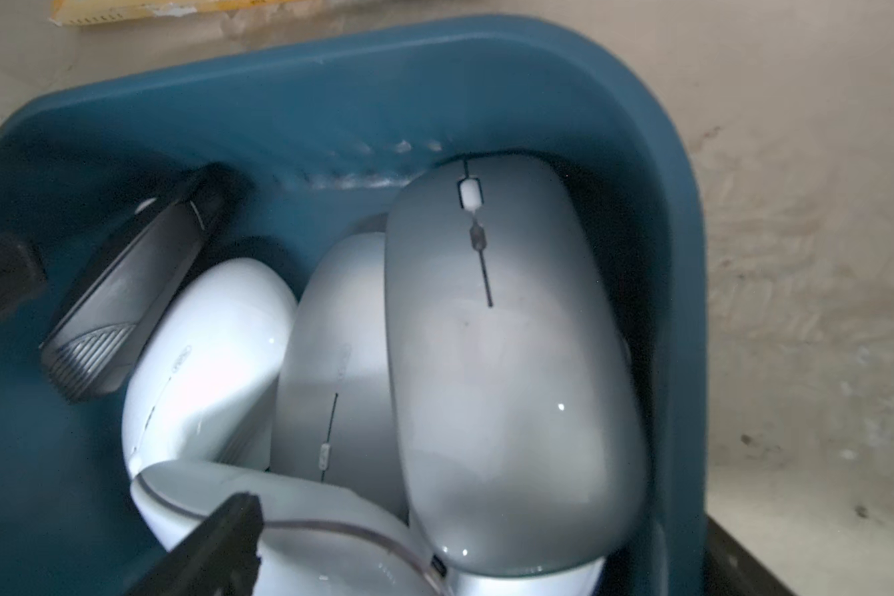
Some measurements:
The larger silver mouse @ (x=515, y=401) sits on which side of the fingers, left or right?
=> right
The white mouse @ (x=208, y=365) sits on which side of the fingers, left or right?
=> left
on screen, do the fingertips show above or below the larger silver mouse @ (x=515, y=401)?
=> below
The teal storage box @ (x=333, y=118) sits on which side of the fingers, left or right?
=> left
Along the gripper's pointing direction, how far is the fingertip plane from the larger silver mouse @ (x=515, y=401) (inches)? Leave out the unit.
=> 0.6
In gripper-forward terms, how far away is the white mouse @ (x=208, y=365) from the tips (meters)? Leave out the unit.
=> 0.065
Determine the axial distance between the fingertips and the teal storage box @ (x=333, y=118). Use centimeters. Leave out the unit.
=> 8.4
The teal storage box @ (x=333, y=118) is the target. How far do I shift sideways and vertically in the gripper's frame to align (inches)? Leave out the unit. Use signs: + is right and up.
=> [-1.6, 2.5]
